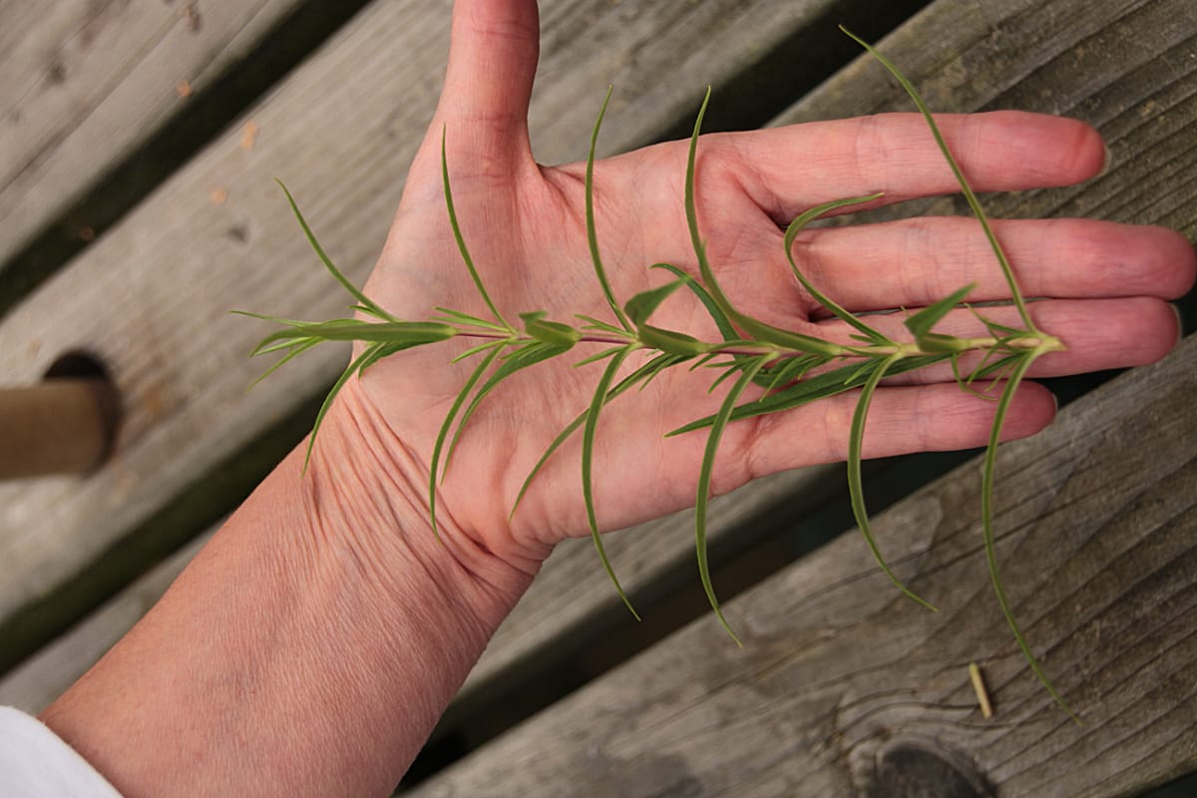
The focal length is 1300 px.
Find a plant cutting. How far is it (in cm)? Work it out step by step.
Location: (669, 348)
Edge pixels: (268, 318), (1058, 348)
Apparent size = sqrt((1058 - 268)^2 + (348 - 318)^2) = 791 px
True size ≈ 16.9 cm
Depth = focal length * true size / apparent size = 1300 * 16.9 / 791 = 27.8 cm
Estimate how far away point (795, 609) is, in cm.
39.5
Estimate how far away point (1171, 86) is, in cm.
35.2
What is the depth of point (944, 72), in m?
0.376
